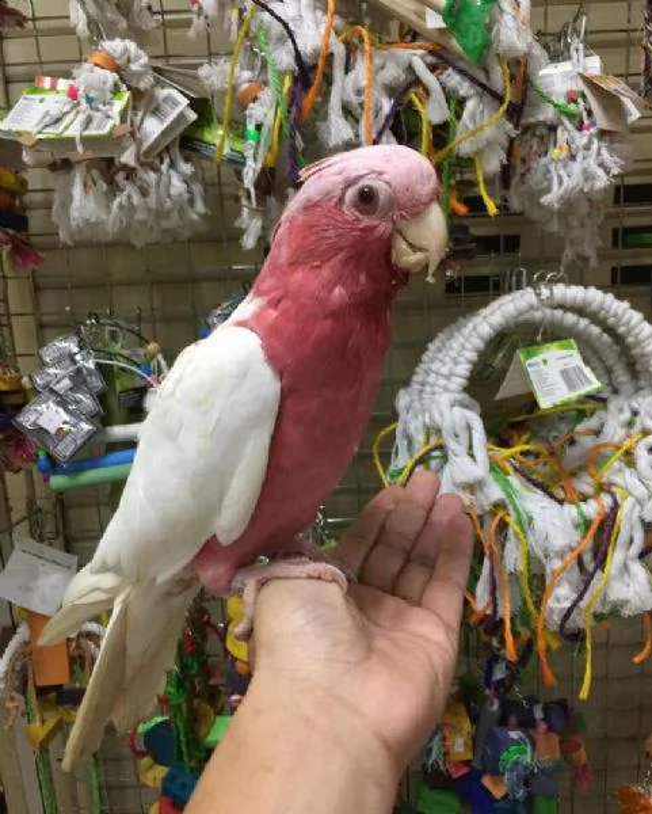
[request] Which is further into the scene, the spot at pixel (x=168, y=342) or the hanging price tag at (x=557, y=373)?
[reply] The spot at pixel (x=168, y=342)
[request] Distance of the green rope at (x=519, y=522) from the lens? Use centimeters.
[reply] 80.7 cm
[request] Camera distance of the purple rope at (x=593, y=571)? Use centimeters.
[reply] 81.0 cm
